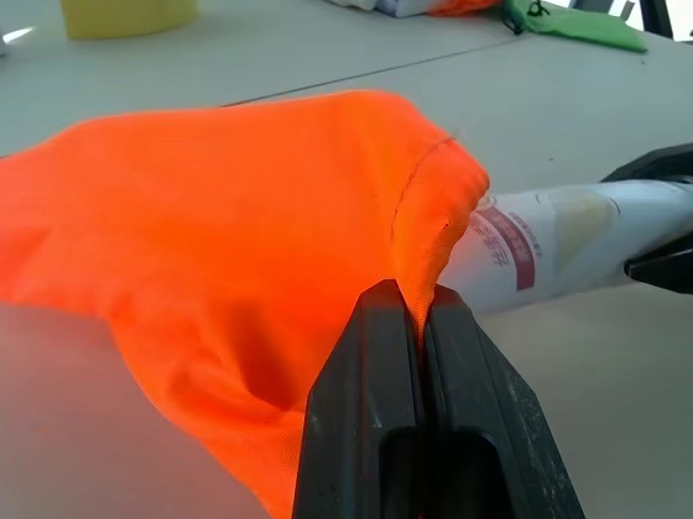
Seen from the camera, point column 397, row 262 lies at a depth of 9.5 centimetres.
Measured point to point, point column 196, row 387 and point column 413, row 294 are 6.3 centimetres apart.
Point column 423, row 183 lies at roughly 10.2 centimetres from the camera.
From the viewpoint of this photo, point column 358, row 29 is 48.2 centimetres away.
The camera is separated from point column 196, row 387 by 11.8 centimetres.
Along the camera's viewing axis, point column 413, row 294 is 8.4 centimetres out.
Seen from the camera, point column 510, row 302 lies at a depth of 13.2 centimetres.
